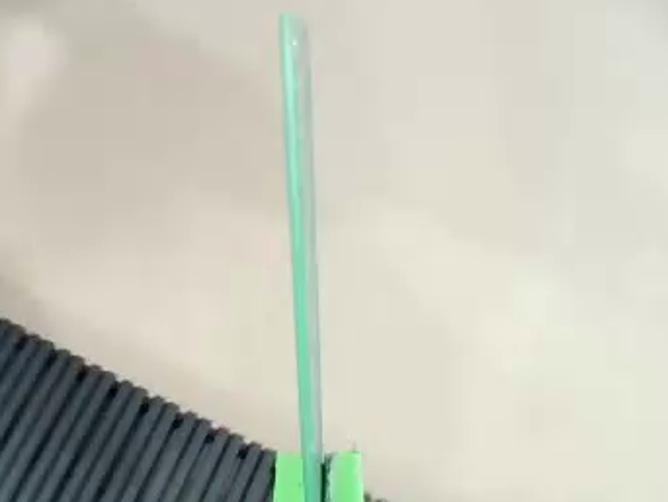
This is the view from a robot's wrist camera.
Quick one: depth of the surface at column 266, row 172? Round it.
~0.39 m.

From the camera, how far is the surface at column 592, row 297? Round it.
~0.42 m.

What is the distance between the camera and the surface at column 96, row 116? Round it.
~0.38 m.

Work out how far the surface at column 547, row 252 is from the camera's viewpoint. Round it.
~0.42 m.

